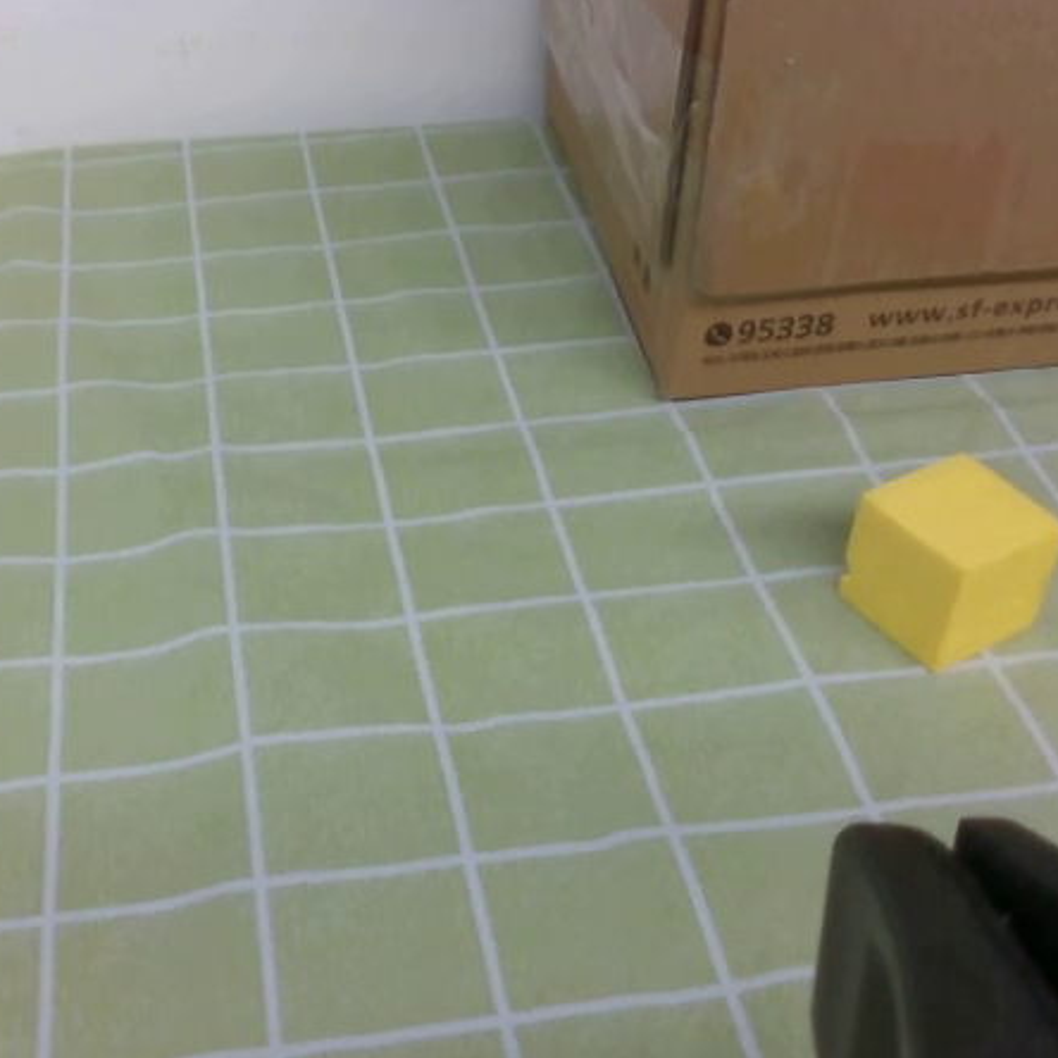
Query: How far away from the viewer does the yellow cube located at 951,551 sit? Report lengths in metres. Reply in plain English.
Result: Measured from the camera, the yellow cube located at 951,551 is 0.364 metres away.
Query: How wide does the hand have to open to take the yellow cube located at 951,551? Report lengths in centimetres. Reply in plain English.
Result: The real-world width of the yellow cube located at 951,551 is close to 5.7 centimetres.
